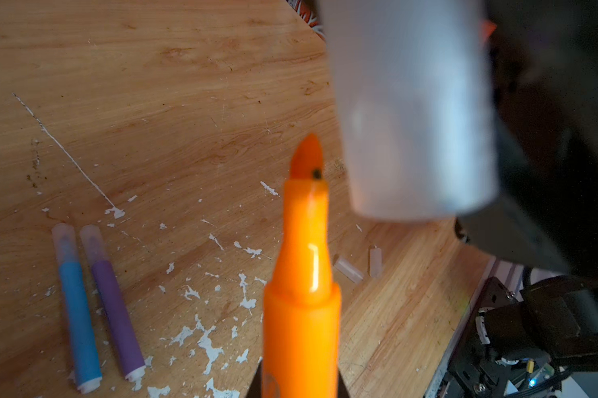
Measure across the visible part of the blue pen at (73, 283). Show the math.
Physical size: about 13.3 cm
Edge pixels: (64, 223), (90, 391)
Size in the image = sqrt((90 - 64)^2 + (391 - 223)^2) = 170 px
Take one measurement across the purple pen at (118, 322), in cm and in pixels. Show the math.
Physical size: about 13.4 cm
Edge pixels: (86, 226), (137, 379)
Size in the image = sqrt((137 - 86)^2 + (379 - 226)^2) = 161 px
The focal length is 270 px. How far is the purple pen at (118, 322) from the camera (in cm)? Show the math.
Distance from the camera = focal length * physical size / size in the image = 270 * 13.4 / 161 = 22.5 cm
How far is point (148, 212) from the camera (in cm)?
28.8
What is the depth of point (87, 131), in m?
0.305
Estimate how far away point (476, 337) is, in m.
0.366
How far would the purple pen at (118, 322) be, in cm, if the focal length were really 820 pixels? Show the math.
Distance from the camera = focal length * physical size / size in the image = 820 * 13.4 / 161 = 68.2 cm
